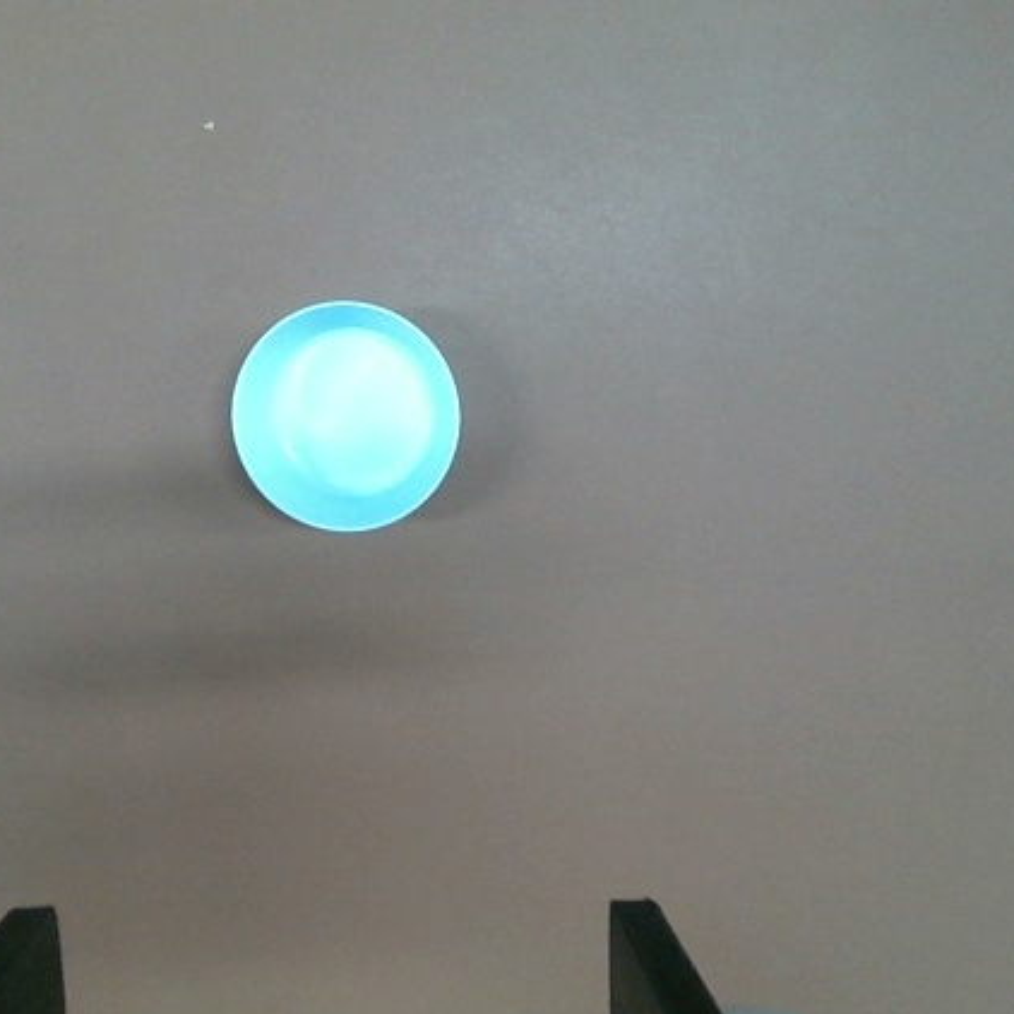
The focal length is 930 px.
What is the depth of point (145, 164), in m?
0.496
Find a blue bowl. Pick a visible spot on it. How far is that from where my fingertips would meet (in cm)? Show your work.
Where the fingertips would meet: pixel (336, 918), depth ≈ 16.4 cm
Blue bowl: pixel (344, 416), depth ≈ 52.7 cm
Forward = object depth - fingertip depth = 52.7 - 16.4 = 36.3 cm
Right of the fingertips ≈ -1.9 cm
Down from the fingertips ≈ -15.2 cm
Distance = sqrt(forward^2 + right^2 + down^2) = sqrt(36.3^2 + (-1.9)^2 + (-15.2)^2) = 39.4 cm
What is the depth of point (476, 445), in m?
0.528
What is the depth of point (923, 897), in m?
0.585
